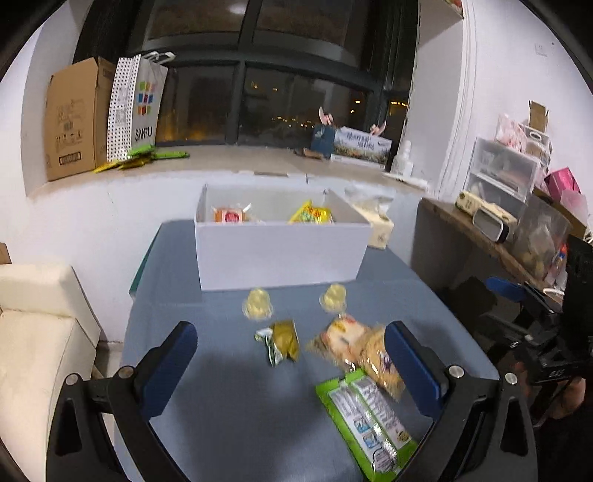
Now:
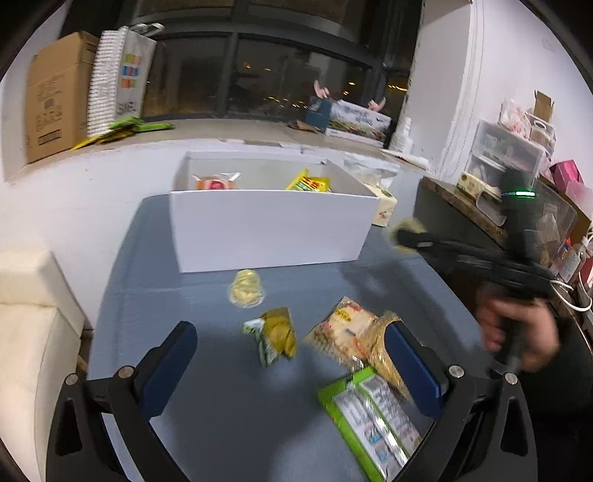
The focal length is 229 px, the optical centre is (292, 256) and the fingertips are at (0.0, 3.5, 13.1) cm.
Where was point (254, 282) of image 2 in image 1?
[264, 299]
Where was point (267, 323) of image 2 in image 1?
[274, 332]
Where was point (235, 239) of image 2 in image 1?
[248, 264]
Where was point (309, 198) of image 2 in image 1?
[311, 230]
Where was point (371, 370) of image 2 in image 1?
[361, 372]
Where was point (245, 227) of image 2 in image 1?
[256, 254]
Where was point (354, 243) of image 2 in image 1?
[350, 265]
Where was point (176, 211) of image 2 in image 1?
[199, 241]
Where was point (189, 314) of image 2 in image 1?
[209, 325]
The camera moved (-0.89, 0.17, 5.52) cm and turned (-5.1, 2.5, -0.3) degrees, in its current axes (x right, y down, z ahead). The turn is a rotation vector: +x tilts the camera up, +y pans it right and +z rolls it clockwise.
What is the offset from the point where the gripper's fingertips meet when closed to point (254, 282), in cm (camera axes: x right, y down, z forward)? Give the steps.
In image 1: (264, 299)
Lens distortion: small
Corrected for the turn = (264, 299) rotated by (5.1, -2.5, 0.3) degrees = (254, 278)
Shift in y = 278 - 282 = -4 px, too small to triangulate
Estimated depth ≈ 26.9 cm
Right of the camera = (x - centre x) · depth / focal length = (254 - 292) · 26.9 / 229 = -4.5 cm
Down from the camera = (y - centre y) · depth / focal length = (282 - 256) · 26.9 / 229 = 3.1 cm
From the fingertips = (right, down, depth) - fingertips = (-4.5, 3.1, 26.9) - (0.0, 3.5, 13.1) = (-4.5, -0.4, 13.8) cm
Between the fingers? no
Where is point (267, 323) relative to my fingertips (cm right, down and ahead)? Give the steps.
In image 1: (274, 332)
Lens distortion: too large to triangulate
Estimated depth ≈ 21.6 cm
Right of the camera ≈ -2.5 cm
Down from the camera ≈ 6.6 cm
From the fingertips = (right, down, depth) - fingertips = (-2.5, 6.6, 21.6) - (0.0, 3.5, 13.1) = (-2.5, 3.1, 8.5) cm
Between the fingers? no
